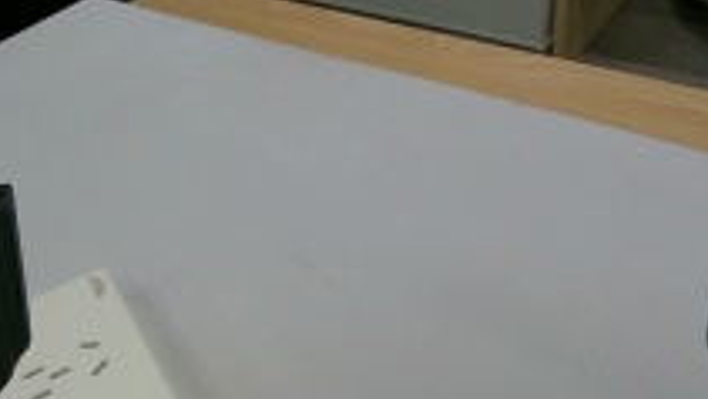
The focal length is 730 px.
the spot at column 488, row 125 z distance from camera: 42.6 cm
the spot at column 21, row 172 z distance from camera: 42.6 cm
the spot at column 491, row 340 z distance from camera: 30.6 cm
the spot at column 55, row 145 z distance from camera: 44.5 cm
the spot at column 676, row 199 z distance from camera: 36.5 cm
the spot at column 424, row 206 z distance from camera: 37.4 cm
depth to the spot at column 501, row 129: 42.3 cm
